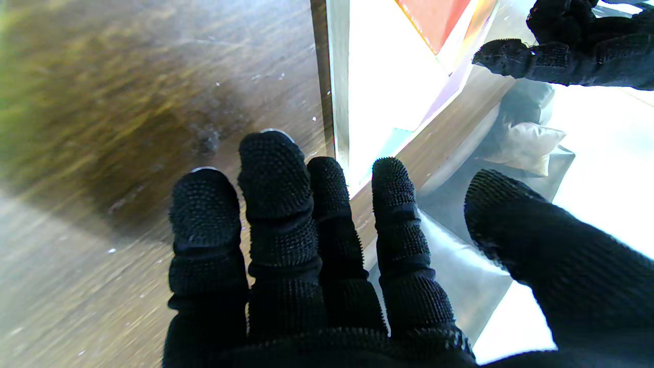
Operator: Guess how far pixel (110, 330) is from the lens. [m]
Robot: 0.110
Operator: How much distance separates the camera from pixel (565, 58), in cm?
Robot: 15.3
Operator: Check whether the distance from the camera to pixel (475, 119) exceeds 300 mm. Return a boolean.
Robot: True
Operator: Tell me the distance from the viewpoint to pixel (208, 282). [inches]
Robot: 3.0
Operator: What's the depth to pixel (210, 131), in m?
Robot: 0.091
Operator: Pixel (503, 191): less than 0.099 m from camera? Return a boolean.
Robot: True
